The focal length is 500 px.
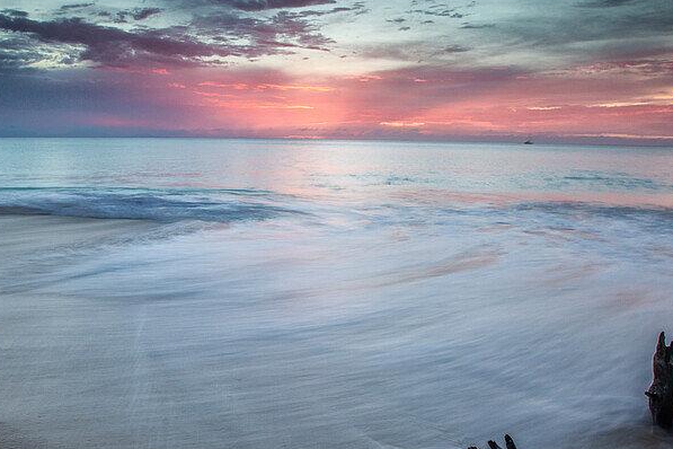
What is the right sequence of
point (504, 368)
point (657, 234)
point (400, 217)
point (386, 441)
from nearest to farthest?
point (386, 441)
point (504, 368)
point (657, 234)
point (400, 217)

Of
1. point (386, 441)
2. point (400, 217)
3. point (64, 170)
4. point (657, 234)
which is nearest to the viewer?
point (386, 441)

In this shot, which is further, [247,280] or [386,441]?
[247,280]

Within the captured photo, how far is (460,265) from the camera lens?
940cm

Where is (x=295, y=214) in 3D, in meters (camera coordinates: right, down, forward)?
(-1.40, -0.24, 16.30)

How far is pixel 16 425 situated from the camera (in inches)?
124

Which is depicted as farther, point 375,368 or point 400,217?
point 400,217

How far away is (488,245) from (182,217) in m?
8.91

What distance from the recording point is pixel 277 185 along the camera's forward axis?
86.6ft

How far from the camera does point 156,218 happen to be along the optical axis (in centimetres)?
1456

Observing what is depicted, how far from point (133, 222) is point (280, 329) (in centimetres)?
957

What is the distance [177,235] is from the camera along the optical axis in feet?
38.8

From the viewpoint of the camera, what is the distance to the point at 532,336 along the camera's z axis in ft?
18.7

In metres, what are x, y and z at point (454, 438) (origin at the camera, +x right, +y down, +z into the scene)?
(0.82, 1.51, 3.44)

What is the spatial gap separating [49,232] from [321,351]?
9.28 metres

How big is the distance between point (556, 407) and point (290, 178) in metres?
28.0

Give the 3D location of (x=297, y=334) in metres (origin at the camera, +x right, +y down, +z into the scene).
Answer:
(-0.46, 1.25, 5.46)

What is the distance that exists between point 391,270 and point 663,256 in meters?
5.84

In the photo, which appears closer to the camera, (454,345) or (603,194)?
(454,345)

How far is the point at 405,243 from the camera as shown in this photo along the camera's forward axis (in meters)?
11.7

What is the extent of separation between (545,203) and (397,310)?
15564mm

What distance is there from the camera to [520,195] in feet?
75.9

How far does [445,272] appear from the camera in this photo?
8.86 meters
